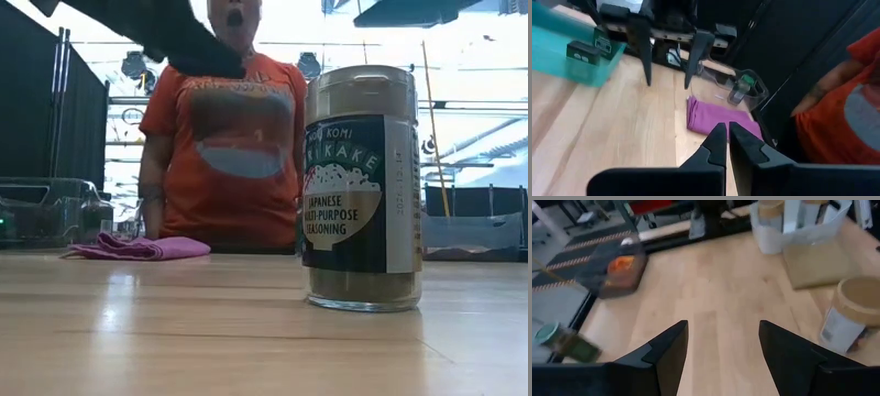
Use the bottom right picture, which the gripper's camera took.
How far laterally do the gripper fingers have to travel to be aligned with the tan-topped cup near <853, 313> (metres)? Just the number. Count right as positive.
0.152
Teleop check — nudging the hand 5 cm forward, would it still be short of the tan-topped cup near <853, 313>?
Yes
